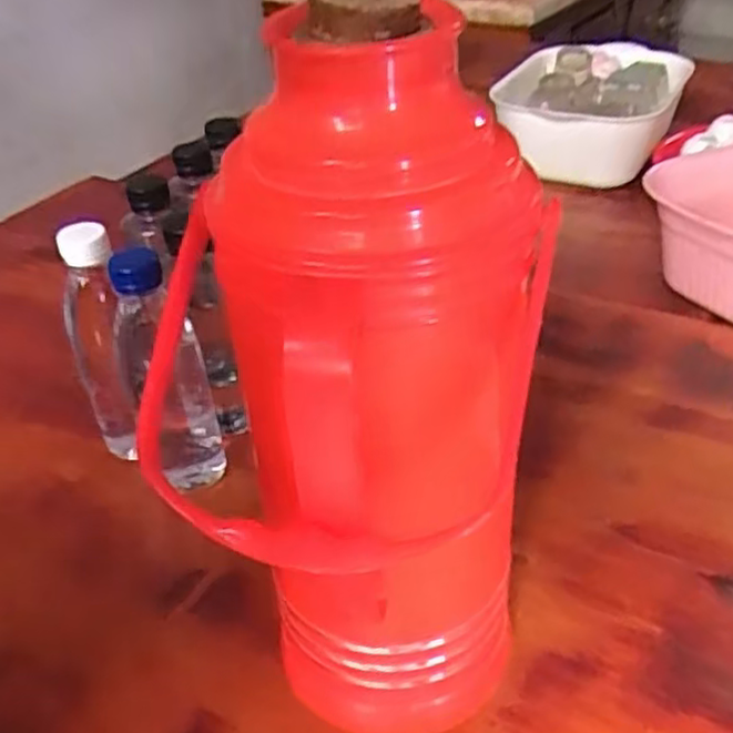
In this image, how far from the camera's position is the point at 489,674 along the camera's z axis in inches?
17.00

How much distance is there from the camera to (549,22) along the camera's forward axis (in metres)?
2.23

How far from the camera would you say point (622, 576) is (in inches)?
19.82

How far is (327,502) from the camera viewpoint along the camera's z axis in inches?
12.35

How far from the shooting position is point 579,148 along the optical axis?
1020 millimetres

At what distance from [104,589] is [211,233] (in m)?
0.32

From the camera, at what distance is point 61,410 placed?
66.0 cm

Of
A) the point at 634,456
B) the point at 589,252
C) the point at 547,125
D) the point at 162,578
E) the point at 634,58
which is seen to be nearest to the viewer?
the point at 162,578

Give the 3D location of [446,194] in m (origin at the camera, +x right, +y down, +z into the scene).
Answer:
(0.027, -0.057, 0.265)

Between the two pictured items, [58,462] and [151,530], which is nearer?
[151,530]

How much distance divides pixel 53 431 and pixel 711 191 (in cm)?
68.1

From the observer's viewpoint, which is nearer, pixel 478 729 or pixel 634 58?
pixel 478 729

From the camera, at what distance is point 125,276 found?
1.588 feet

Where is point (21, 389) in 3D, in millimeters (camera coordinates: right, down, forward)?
(-303, 21, 693)

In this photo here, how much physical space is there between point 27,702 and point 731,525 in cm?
46.4

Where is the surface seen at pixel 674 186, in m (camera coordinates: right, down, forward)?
(0.311, -0.181, 0.797)

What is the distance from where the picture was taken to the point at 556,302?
80.7cm

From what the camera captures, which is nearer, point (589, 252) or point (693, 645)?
point (693, 645)

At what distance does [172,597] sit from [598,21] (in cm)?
250.9

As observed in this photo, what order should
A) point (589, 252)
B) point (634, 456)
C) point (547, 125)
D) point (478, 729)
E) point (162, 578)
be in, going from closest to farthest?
point (478, 729)
point (162, 578)
point (634, 456)
point (589, 252)
point (547, 125)

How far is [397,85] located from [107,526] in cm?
42.1

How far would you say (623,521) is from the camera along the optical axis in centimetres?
54.1

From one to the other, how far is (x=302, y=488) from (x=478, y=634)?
5.87 inches
